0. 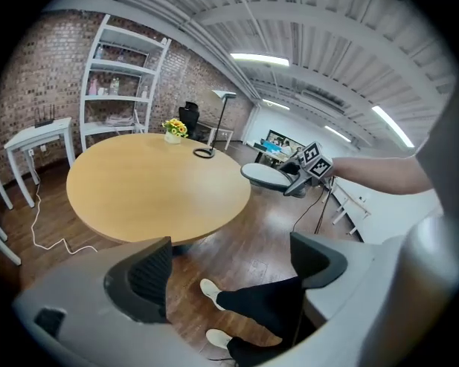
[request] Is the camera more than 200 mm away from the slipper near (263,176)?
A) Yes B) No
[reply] A
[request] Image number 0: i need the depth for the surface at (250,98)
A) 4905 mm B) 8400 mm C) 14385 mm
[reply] A
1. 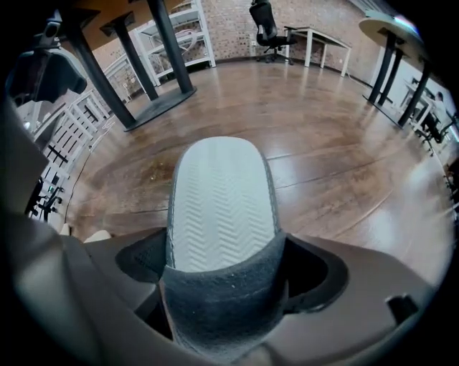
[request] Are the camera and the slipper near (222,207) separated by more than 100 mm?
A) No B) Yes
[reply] A
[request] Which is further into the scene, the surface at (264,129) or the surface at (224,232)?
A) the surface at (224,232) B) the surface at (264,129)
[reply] B
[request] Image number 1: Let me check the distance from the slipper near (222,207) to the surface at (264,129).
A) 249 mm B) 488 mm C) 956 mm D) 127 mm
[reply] A
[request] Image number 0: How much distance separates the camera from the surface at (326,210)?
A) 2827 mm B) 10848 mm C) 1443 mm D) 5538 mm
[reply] A
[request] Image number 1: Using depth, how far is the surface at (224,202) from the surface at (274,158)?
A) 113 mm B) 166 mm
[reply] B
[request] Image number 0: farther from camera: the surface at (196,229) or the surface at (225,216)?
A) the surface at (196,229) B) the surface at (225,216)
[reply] B
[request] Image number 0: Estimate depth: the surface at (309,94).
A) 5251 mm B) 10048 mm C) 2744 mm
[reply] C
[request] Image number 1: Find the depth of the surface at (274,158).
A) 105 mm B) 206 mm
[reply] B
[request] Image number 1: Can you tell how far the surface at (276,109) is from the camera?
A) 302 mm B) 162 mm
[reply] A
